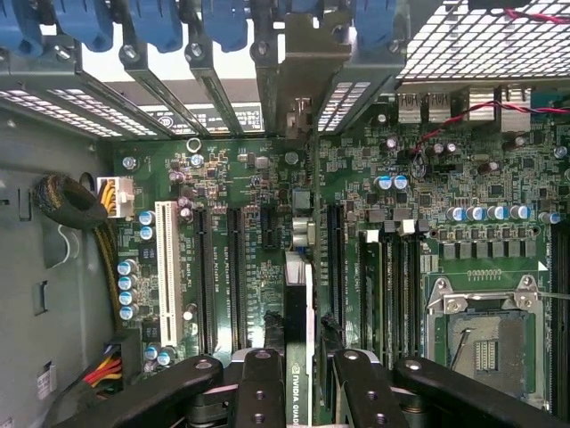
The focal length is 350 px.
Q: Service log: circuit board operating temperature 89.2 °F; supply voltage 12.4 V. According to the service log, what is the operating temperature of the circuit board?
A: 89.2 °F
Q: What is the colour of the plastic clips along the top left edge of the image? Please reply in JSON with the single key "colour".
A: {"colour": "blue"}
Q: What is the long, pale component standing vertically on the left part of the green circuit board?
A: It is a white expansion slot.
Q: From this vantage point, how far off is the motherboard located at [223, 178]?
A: 21.7 cm, roughly.
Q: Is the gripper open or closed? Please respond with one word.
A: Closed
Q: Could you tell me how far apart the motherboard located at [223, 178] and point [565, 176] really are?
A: I get 21.7 cm.
